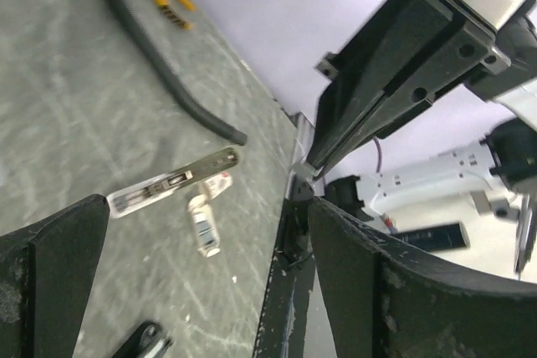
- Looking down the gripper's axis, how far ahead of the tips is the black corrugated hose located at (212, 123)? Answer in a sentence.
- For the fingertips to be even with the black corrugated hose located at (212, 123), the arm must advance 33.8cm.
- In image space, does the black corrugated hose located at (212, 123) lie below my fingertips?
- No.
